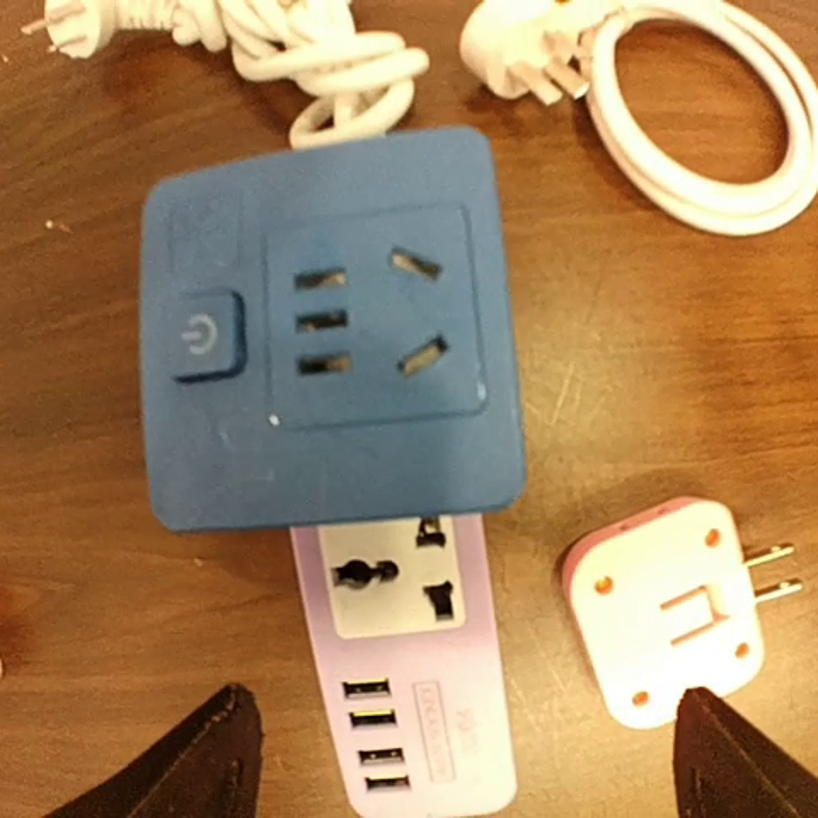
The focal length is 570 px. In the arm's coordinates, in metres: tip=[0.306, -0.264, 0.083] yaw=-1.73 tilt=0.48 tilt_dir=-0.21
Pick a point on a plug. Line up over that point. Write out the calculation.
Plug: pixel (663, 600)
Where the gripper would land: (463, 642)
Gap right in the picture ≈ 0.059 m
Gap up in the picture ≈ 0.005 m
Picture right, in the arm's axes = (cos(yaw), sin(yaw)) = (cos(-1.73), sin(-1.73)) = (-0.159, -0.987)
Picture up, in the arm's axes = (-sin(yaw), cos(yaw)) = (0.987, -0.159)
Move = gap right * picture right + gap up * picture up = 0.059 * (-0.159, -0.987) + 0.005 * (0.987, -0.159) = (-0.004, -0.059) m
Target = tip + move = (0.306, -0.264) + (-0.004, -0.059) = (0.302, -0.323) m
Length of the move = sqrt((-0.004)^2 + (-0.059)^2) = 0.059 m
Lined up to begin with (within 0.02 m)? 0.059 >= 0.02, so no
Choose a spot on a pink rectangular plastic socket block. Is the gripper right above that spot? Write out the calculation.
Pink rectangular plastic socket block: pixel (443, 697)
Where the gripper would land: (463, 642)
Gap right in the picture ≈ -0.005 m
Gap up in the picture ≈ -0.016 m
Picture right, in the arm's axes = (cos(yaw), sin(yaw)) = (cos(-1.73), sin(-1.73)) = (-0.159, -0.987)
Picture up, in the arm's axes = (-sin(yaw), cos(yaw)) = (0.987, -0.159)
Move = gap right * picture right + gap up * picture up = -0.005 * (-0.159, -0.987) + (-0.016) * (0.987, -0.159) = (-0.015, 0.007) m
Target = tip + move = (0.306, -0.264) + (-0.015, 0.007) = (0.291, -0.257) m
Length of the move = sqrt((-0.015)^2 + 0.007^2) = 0.017 m
Lined up (within 0.02 m)? 0.017 < 0.02, so yes
